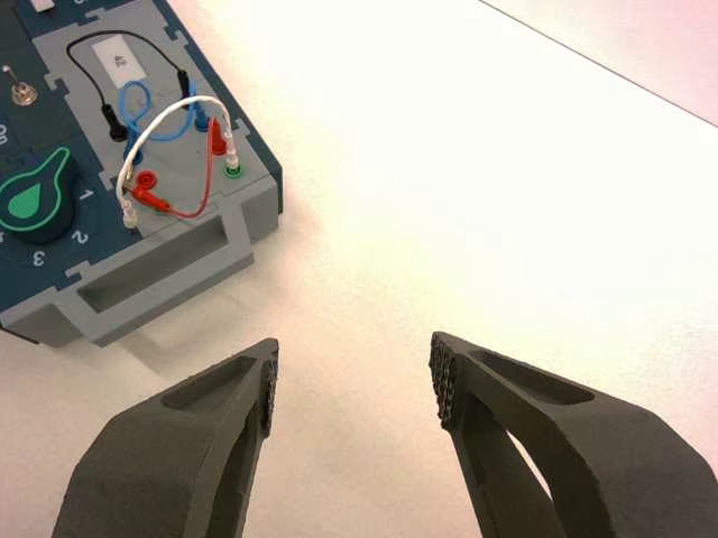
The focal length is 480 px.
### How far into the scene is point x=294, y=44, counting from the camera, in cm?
The depth of point x=294, y=44 is 49.8 cm.

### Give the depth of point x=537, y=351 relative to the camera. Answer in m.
The depth of point x=537, y=351 is 0.415 m.

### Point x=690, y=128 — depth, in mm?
Seen from the camera, point x=690, y=128 lies at a depth of 527 mm.

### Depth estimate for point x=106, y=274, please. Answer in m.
Point x=106, y=274 appears at a camera distance of 0.302 m.

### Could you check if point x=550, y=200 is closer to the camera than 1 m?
Yep

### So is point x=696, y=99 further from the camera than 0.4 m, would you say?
Yep

